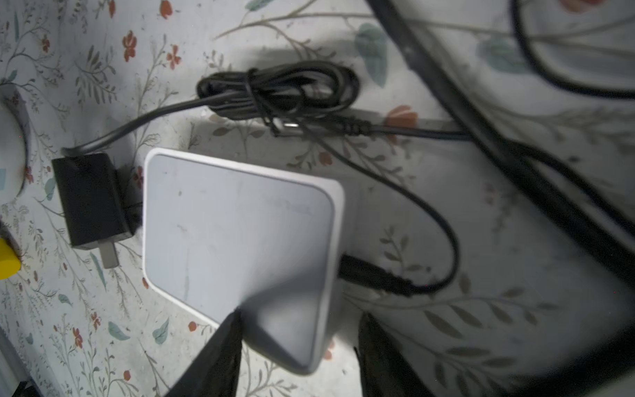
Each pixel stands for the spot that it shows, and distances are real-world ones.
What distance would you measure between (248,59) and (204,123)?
40 mm

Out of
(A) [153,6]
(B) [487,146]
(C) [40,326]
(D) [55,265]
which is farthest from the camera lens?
(C) [40,326]

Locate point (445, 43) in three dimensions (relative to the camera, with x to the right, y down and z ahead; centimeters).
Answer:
(4.1, -4.7, 7.8)

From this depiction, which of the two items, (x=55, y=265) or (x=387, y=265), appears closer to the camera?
(x=387, y=265)

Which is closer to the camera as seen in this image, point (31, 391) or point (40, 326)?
point (40, 326)

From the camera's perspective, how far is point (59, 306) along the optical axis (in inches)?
8.66

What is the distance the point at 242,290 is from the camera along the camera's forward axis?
0.305ft

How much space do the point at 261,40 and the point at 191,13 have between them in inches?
2.00

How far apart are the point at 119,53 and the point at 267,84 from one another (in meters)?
0.139

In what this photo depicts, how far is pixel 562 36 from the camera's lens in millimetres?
68

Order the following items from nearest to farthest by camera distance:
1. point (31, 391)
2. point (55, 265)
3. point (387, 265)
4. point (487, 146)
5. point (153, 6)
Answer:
point (487, 146)
point (387, 265)
point (153, 6)
point (55, 265)
point (31, 391)

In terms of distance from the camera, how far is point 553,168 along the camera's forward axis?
0.235ft

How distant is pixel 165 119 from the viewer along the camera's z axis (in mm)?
133

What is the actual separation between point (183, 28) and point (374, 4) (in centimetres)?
10.7

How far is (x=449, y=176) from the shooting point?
3.22 inches

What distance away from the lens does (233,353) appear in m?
0.070

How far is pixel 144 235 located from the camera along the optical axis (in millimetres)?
115

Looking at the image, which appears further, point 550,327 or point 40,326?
point 40,326

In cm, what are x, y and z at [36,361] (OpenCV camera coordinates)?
(-34.0, 18.5, 26.2)

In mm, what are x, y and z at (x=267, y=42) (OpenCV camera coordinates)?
(-23, -66, 102)

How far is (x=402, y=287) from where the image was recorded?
88 millimetres

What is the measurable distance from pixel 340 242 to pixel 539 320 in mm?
63

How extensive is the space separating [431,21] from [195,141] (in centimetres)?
11.9
